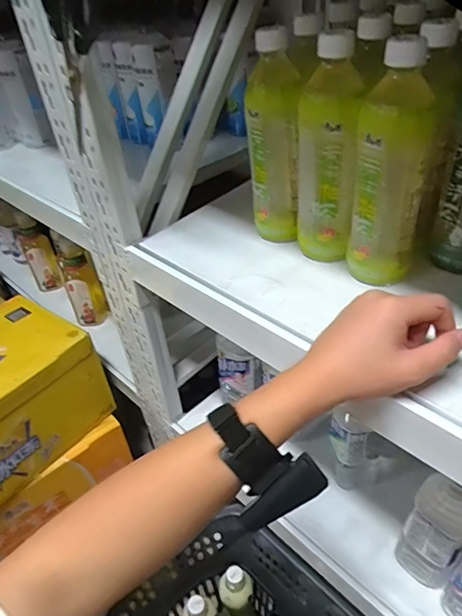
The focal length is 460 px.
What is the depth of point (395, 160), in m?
0.384
